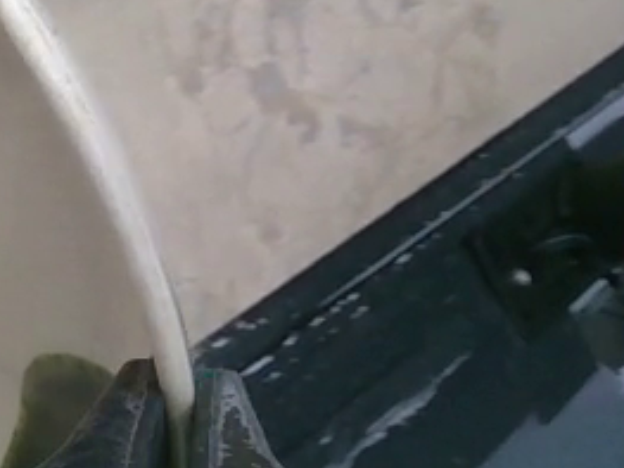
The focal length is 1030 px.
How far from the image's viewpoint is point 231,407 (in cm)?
12.0

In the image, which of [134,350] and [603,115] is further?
[603,115]

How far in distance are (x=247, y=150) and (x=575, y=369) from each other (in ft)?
0.785

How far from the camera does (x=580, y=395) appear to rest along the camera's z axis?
0.598 meters

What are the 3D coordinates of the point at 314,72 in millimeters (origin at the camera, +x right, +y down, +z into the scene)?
(0, -84, 535)

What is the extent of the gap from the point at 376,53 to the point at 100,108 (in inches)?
7.11

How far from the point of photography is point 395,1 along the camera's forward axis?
58.7 cm

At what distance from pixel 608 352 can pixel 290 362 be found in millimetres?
234

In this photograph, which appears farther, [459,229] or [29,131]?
[459,229]

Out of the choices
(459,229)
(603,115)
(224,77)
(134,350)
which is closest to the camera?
(134,350)

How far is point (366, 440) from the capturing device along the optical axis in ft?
1.607

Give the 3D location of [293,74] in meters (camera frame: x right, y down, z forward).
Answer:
(-0.011, -0.082, 0.525)

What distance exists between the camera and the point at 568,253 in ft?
1.992

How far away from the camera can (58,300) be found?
0.154 metres

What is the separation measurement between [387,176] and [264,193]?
86 mm

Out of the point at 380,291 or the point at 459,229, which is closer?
the point at 380,291

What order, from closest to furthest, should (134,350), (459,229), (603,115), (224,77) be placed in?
1. (134,350)
2. (224,77)
3. (459,229)
4. (603,115)

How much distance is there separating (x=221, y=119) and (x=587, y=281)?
0.256m

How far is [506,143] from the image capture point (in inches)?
24.38

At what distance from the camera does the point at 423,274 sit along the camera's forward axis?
21.49 inches

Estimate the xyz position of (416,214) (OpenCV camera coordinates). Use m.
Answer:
(0.055, -0.010, 0.558)

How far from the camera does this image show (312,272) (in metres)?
0.505

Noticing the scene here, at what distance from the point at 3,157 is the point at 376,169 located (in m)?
0.410
